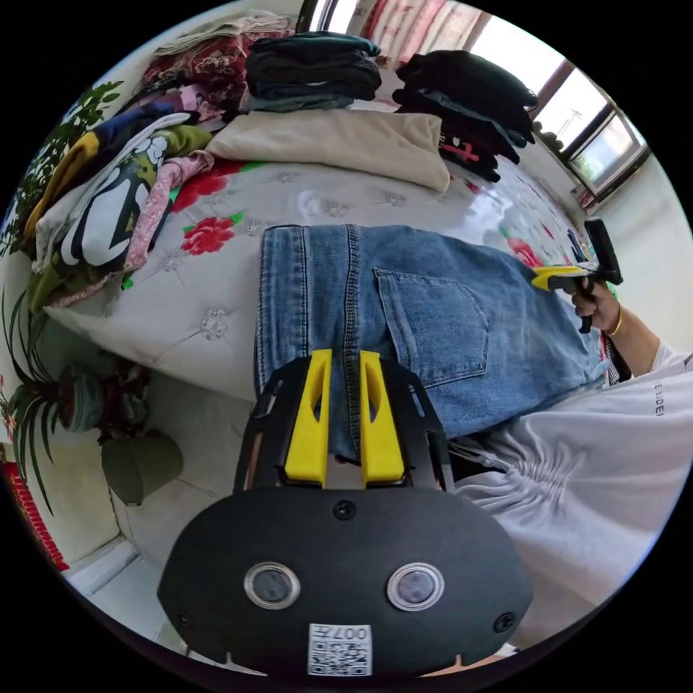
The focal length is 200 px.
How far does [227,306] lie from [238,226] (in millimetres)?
131

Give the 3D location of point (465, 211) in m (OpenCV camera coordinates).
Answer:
(0.259, -0.314, 0.345)

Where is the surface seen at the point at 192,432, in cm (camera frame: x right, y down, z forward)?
(-83.6, 42.4, 83.9)

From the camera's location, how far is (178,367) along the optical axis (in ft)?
0.587

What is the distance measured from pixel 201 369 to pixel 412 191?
0.462m

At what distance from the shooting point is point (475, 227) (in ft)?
1.099

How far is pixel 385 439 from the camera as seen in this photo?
72 mm

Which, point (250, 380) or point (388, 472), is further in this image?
point (250, 380)

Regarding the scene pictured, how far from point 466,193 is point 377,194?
30.4cm

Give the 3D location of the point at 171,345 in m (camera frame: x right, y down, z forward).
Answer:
(-0.197, -0.008, 0.174)

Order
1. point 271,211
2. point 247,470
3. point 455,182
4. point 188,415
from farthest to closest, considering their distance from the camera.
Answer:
point 188,415 > point 455,182 > point 271,211 > point 247,470

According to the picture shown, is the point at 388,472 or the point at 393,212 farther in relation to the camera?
the point at 393,212

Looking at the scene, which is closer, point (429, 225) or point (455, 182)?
point (429, 225)

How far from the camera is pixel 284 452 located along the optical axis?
66 mm

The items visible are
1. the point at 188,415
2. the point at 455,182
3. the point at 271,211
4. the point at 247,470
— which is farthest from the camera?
the point at 188,415

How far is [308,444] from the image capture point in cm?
7.0

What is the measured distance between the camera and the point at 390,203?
0.293 meters

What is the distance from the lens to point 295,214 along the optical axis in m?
0.246

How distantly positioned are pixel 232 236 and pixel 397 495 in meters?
0.308

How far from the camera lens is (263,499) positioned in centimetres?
4.7

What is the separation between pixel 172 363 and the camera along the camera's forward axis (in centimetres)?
17.7

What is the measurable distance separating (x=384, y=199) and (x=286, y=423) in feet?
1.228

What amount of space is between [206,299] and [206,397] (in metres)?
0.988
